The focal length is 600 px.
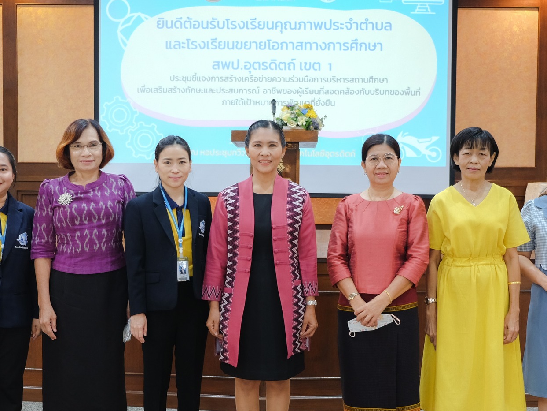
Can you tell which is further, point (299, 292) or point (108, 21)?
point (108, 21)

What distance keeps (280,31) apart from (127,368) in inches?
129

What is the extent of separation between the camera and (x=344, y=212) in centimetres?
241

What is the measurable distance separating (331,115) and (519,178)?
2335mm

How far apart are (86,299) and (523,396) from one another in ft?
5.96

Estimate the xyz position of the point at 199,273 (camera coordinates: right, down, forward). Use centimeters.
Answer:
(-30, 28, 244)

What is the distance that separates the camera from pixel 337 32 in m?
5.40

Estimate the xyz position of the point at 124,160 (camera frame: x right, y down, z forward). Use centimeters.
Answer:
(-137, -41, 551)

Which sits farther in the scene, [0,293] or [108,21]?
[108,21]

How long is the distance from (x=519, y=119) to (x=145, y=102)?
152 inches

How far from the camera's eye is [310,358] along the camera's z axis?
11.3 ft

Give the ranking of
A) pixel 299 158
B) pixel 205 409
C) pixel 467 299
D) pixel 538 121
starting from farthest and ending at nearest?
1. pixel 538 121
2. pixel 299 158
3. pixel 205 409
4. pixel 467 299

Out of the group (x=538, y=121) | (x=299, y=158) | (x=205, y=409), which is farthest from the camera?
(x=538, y=121)

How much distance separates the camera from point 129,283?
236cm

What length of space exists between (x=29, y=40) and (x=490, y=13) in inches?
190

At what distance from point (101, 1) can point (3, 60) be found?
1.61 meters

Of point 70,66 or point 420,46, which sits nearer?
point 420,46

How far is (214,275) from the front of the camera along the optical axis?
236cm

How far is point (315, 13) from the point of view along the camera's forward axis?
5.40m

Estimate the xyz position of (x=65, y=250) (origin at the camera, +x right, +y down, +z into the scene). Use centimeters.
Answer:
(-84, 18, 240)

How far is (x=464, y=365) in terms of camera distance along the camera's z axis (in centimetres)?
235

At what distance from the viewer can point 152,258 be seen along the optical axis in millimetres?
2372

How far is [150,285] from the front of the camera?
2.37m
